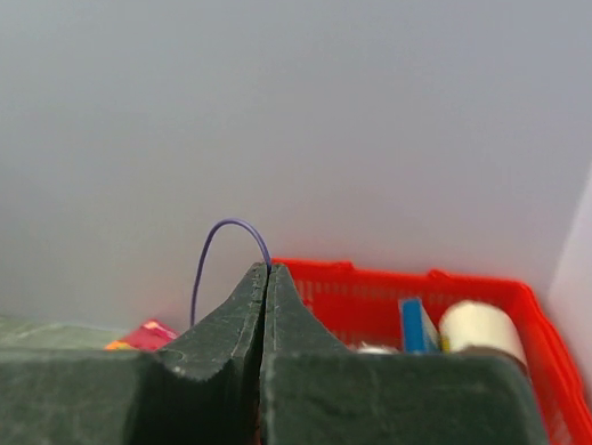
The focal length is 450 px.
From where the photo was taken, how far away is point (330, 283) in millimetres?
784

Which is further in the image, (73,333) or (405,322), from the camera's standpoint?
(73,333)

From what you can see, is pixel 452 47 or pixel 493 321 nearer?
pixel 452 47

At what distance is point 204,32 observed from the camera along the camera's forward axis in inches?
24.46

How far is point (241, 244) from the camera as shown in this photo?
80.5 cm

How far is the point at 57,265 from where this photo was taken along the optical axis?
0.903 meters

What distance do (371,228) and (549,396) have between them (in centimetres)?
33.5

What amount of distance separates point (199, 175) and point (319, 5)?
0.325 m

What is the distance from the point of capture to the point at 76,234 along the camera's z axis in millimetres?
852

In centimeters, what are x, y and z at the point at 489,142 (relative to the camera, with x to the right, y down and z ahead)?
(27.2, -11.3, 63.4)

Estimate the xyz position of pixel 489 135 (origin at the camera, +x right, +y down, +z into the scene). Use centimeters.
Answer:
(27.0, -12.2, 62.8)

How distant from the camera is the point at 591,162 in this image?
62.1 cm

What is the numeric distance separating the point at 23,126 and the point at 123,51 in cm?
24.3

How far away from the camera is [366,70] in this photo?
0.611 m

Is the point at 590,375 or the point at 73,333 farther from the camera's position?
the point at 73,333

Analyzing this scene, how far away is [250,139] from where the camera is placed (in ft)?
2.280

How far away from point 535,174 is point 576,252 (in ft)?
0.403
